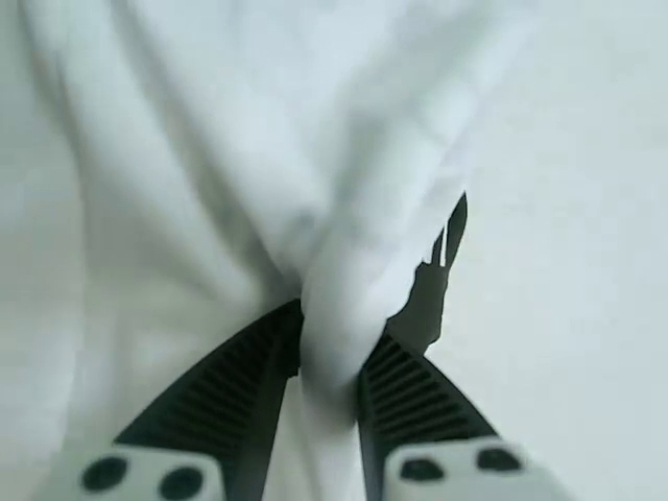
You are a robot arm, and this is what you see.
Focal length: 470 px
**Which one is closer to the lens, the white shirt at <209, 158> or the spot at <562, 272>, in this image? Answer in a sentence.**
Between the white shirt at <209, 158> and the spot at <562, 272>, the one that comes first in depth is the white shirt at <209, 158>.

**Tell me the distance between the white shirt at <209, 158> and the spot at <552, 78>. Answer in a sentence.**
A straight line from the white shirt at <209, 158> to the spot at <552, 78> would be 0.161 m long.

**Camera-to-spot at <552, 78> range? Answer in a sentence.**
Looking through the camera, the spot at <552, 78> is about 0.217 m away.

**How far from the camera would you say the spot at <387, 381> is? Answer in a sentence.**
Judging by eye, the spot at <387, 381> is 0.103 m from the camera.

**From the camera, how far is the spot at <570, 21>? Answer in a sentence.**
The range from the camera to the spot at <570, 21> is 0.215 m.

